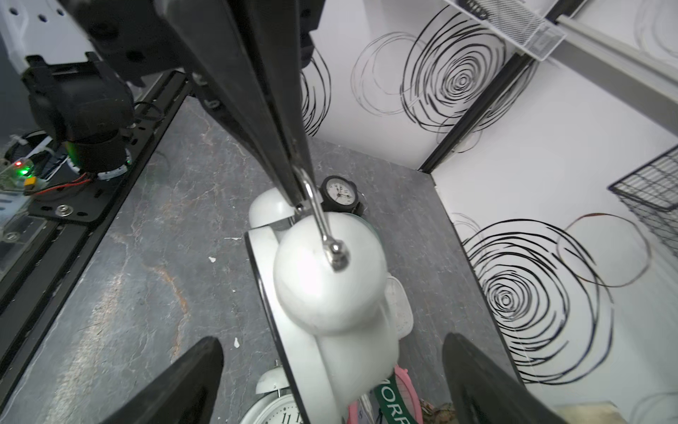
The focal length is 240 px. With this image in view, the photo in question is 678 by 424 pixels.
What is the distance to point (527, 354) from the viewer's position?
19.00 inches

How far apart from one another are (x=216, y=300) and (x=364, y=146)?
58.5 cm

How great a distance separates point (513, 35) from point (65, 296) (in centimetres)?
82.2

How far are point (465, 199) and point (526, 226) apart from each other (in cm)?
17.5

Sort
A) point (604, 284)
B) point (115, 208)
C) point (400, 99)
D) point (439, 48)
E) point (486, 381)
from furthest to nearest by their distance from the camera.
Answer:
point (400, 99), point (439, 48), point (604, 284), point (115, 208), point (486, 381)

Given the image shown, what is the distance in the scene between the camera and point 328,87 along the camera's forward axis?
61.6 cm

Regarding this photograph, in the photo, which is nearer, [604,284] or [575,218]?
[604,284]

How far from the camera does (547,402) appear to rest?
439 mm

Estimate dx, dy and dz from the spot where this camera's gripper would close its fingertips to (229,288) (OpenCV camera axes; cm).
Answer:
(-14.8, 5.2, 24.4)

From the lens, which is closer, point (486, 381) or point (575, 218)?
point (486, 381)

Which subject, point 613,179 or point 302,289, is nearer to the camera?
point 302,289

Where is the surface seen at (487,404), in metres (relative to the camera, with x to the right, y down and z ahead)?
(0.048, 0.056, 0.074)

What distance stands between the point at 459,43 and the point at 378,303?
26.92 inches

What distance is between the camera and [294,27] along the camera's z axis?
0.290ft

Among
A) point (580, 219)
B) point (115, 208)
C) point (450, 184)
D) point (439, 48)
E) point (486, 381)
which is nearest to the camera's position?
point (486, 381)

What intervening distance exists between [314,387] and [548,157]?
0.681 meters

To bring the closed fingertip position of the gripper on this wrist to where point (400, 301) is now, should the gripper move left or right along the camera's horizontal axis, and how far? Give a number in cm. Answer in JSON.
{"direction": "right", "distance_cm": 11.5}

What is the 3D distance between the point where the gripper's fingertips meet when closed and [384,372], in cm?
3.3

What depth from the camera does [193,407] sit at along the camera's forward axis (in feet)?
0.264

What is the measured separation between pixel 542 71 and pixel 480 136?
0.181m

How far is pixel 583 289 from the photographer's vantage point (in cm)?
43.3

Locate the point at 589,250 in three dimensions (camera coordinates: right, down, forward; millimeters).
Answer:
(475, 68, 436)

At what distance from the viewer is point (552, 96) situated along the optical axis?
0.544 m

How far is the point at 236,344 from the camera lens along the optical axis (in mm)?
305

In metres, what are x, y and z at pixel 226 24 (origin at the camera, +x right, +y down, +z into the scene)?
(-0.035, -0.057, 0.078)

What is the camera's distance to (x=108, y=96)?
0.277 metres

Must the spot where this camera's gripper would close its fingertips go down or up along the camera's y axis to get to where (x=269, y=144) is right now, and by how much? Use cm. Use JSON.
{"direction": "up", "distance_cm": 7.6}
